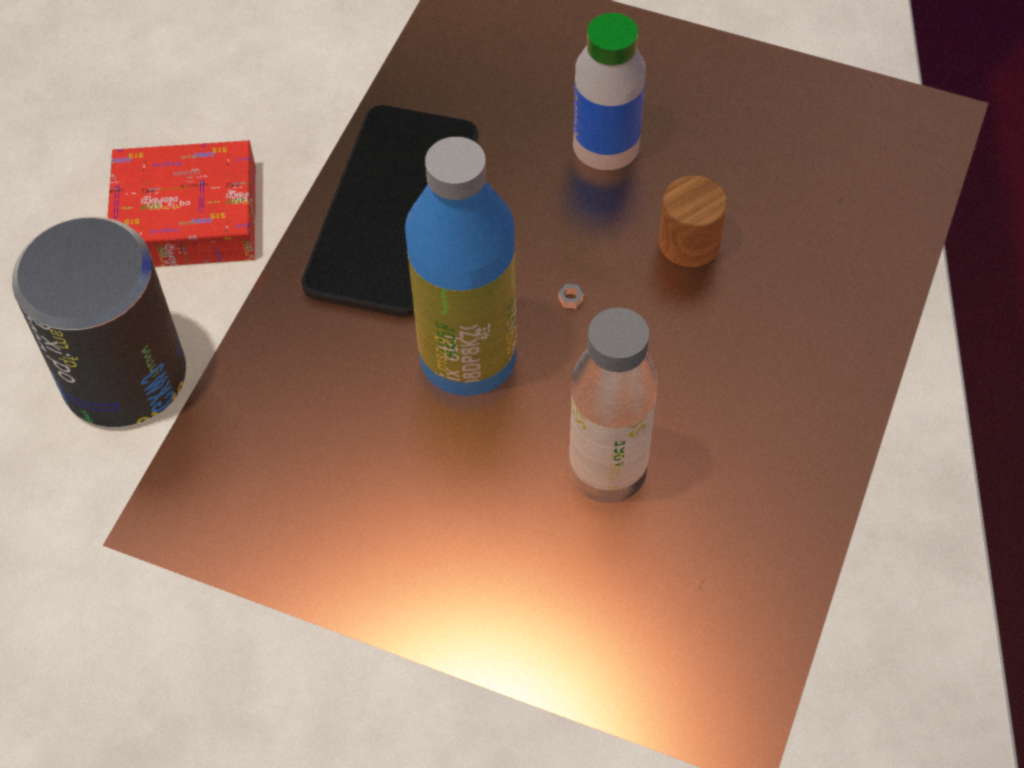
**Question:** Work out which of the bottle at [462, 272] and the nut at [570, 290] is closer to the camera.
**Answer:** Closer: the bottle

**Question:** Work out which of the phone at [377, 211] and the spot at pixel [588, 375] is closer to the camera.
**Answer:** Closer: the spot at pixel [588, 375]

**Question:** Work out which of the spot at pixel [413, 625] and the spot at pixel [130, 73] is closer to the camera.
**Answer:** Closer: the spot at pixel [413, 625]

**Question:** Work out which of the spot at pixel [629, 406] and the spot at pixel [319, 239] is closer to the camera.
**Answer:** Closer: the spot at pixel [629, 406]

**Question:** What's the camera depth reading for the box at [187, 200]?
**Answer:** It's 38.8 inches away.

**Question:** what depth is the spot at pixel [969, 645] at
**Answer:** 33.7 inches from the camera.

